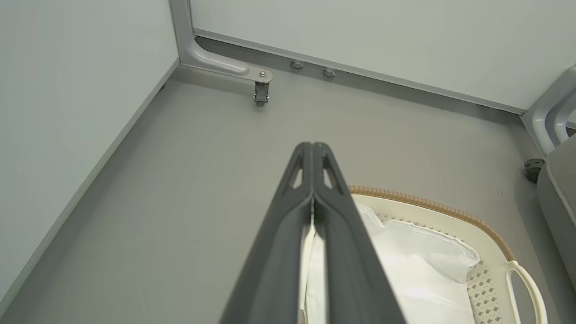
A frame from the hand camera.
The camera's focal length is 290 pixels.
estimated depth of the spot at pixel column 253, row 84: 29.1 in
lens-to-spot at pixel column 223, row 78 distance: 28.9 in
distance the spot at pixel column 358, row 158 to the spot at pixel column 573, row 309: 19.6 in
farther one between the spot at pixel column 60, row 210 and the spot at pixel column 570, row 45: the spot at pixel column 570, row 45
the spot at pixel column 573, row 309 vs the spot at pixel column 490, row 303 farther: the spot at pixel column 573, row 309
